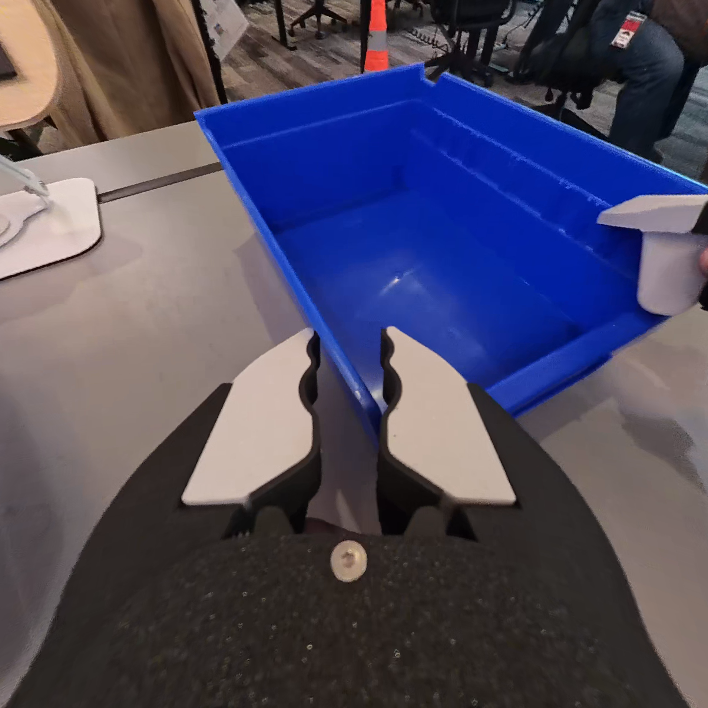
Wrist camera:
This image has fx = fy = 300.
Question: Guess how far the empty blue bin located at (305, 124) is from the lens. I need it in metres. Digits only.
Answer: 0.265

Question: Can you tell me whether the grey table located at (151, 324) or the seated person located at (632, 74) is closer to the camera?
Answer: grey table

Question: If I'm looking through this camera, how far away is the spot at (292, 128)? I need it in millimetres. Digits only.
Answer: 262

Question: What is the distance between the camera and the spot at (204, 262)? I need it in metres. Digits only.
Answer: 0.290

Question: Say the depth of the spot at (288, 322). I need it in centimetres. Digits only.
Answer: 24.7

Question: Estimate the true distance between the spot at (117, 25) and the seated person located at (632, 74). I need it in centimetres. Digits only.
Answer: 198.2

